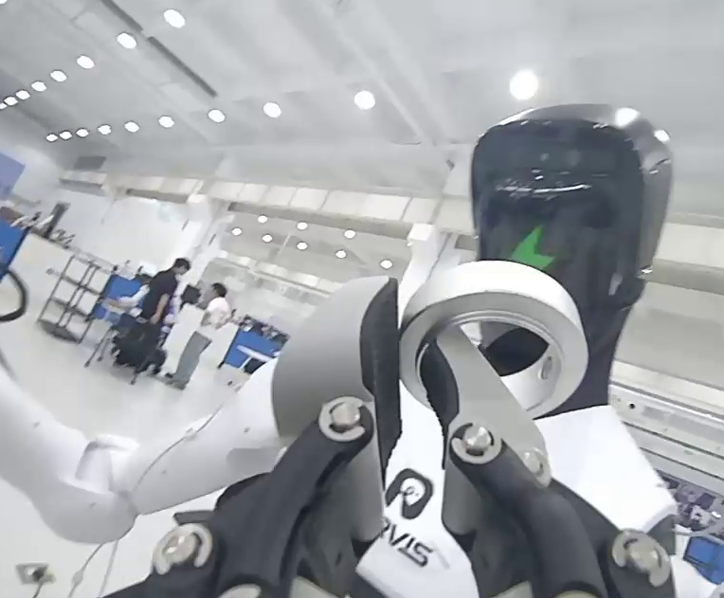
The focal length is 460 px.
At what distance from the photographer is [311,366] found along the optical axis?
0.088 meters

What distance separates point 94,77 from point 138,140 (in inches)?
48.66

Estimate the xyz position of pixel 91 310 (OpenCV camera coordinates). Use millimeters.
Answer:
(-3281, 141, 5750)

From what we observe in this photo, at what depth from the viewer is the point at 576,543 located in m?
0.065

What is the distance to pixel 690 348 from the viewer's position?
18.122ft

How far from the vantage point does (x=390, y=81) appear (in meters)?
5.214

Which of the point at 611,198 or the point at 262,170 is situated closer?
the point at 611,198

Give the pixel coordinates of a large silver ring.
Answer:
(492, 335)

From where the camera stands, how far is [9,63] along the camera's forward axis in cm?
776.7

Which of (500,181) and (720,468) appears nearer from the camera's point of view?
(500,181)

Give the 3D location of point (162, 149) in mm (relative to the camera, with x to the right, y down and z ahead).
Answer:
(-3515, -2639, 8418)

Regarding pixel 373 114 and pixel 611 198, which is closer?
pixel 611 198

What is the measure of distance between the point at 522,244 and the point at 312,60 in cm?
587.9

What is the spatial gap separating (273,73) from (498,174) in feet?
20.936

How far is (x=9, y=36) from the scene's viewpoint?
7279mm

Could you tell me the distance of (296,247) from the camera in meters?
8.114

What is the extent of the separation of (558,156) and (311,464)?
33.4 centimetres

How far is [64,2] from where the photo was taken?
618.0 centimetres
